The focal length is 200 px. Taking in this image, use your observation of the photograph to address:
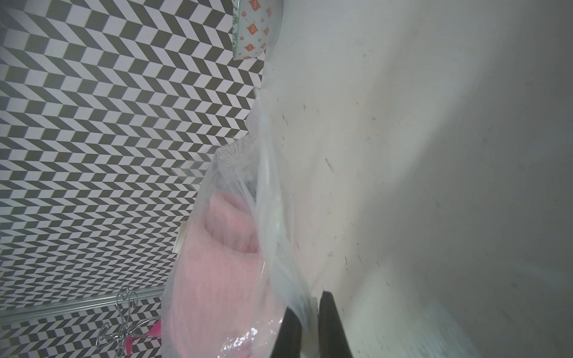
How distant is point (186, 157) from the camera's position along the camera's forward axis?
1.631 feet

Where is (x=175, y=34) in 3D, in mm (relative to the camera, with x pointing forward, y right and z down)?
(336, -189, -229)

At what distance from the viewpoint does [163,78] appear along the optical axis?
14.75 inches

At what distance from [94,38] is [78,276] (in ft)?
2.347

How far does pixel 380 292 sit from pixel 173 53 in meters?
0.440

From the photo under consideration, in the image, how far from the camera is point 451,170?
3.05 inches

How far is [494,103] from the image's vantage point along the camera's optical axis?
0.216 ft

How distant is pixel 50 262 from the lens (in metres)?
0.571

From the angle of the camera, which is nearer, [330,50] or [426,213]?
[426,213]

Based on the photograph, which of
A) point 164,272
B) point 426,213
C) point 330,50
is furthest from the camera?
point 164,272

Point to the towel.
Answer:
(223, 279)

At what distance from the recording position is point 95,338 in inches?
27.00

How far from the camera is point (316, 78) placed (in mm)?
172

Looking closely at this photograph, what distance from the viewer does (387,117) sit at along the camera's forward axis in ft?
0.343

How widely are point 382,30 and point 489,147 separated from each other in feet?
0.256

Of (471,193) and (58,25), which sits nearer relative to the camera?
(471,193)

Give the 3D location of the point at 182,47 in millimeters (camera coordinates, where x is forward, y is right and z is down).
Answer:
(352, -186, -217)

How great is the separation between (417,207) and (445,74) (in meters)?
0.052
